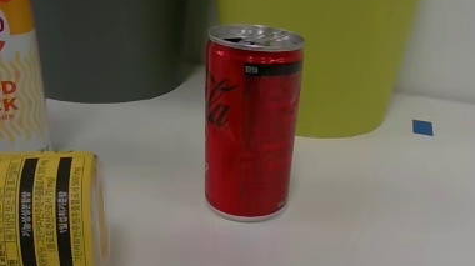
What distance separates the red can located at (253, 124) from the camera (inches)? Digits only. 10.3
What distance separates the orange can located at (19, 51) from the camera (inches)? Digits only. 11.0
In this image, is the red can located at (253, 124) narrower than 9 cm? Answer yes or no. yes
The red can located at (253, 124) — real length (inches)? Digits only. 4.4
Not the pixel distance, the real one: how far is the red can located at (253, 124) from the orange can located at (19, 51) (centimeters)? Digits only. 14.4
